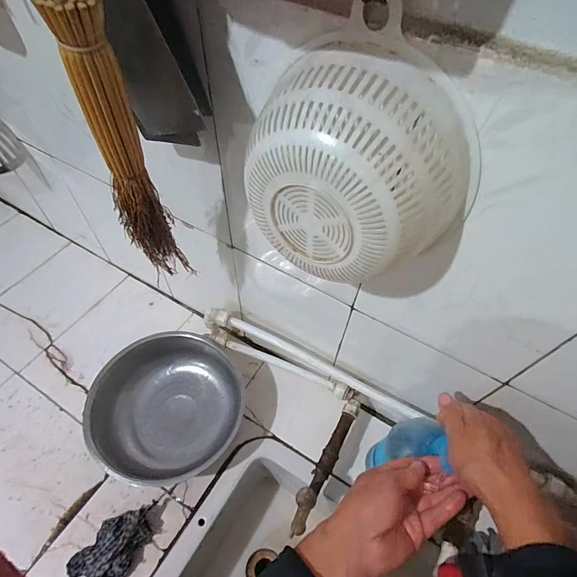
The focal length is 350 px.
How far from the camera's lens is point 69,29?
23.3cm

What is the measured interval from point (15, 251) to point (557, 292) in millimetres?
1165

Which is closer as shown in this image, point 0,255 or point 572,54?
point 572,54

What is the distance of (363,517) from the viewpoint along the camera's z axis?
326mm

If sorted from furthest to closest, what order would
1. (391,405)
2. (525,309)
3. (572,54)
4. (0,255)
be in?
(0,255)
(391,405)
(525,309)
(572,54)

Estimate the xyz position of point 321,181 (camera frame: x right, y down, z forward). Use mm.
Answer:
(24, -75, 256)

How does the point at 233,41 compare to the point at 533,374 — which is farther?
the point at 533,374

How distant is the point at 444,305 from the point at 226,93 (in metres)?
0.314

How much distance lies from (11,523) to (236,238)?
24.27 inches

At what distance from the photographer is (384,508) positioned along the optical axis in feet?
1.090

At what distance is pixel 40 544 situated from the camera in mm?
550

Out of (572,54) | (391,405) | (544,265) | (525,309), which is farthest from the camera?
(391,405)

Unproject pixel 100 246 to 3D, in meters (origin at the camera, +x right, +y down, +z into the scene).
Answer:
(-0.468, -0.100, 0.887)

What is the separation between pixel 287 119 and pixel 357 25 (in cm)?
7.8

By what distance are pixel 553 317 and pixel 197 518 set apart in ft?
1.961

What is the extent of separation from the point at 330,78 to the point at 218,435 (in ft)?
1.983

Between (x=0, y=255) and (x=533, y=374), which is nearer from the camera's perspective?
(x=533, y=374)

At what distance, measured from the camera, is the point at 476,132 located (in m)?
0.258

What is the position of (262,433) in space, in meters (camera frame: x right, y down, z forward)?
(-0.051, 0.282, 0.664)

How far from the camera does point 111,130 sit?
29.6 centimetres

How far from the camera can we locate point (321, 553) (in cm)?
31.1

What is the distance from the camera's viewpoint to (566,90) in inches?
8.61

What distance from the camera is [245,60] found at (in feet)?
1.060
